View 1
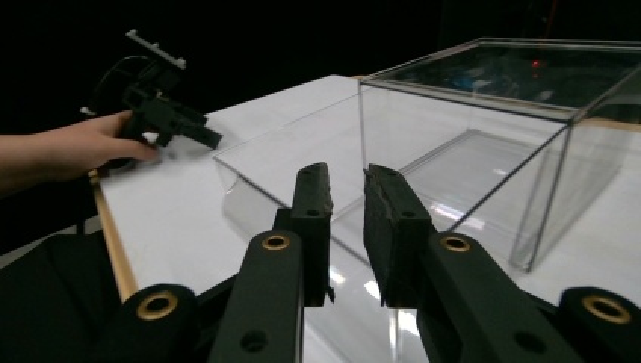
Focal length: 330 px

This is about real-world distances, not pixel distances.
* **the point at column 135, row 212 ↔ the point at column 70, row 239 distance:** 12.2 cm
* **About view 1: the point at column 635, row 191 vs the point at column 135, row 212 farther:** The point at column 135, row 212
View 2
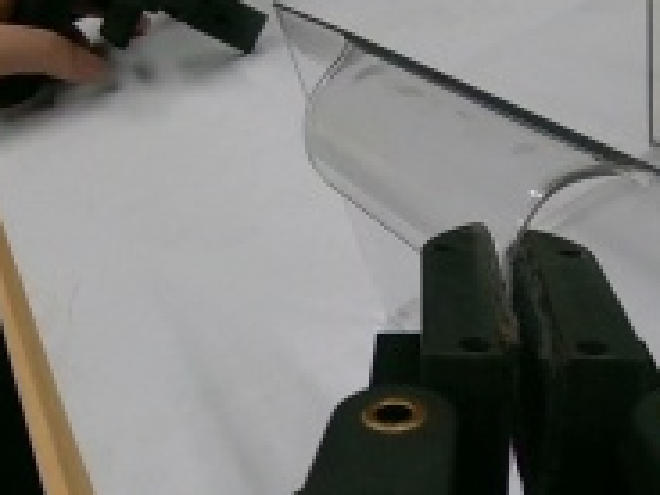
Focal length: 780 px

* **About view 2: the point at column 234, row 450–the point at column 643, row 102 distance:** 17.6 cm
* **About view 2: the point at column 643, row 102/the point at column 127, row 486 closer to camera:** The point at column 127, row 486
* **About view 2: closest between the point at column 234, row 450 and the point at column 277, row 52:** The point at column 234, row 450
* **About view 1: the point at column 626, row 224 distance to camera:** 25.3 cm
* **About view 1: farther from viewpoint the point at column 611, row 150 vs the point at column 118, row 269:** The point at column 118, row 269
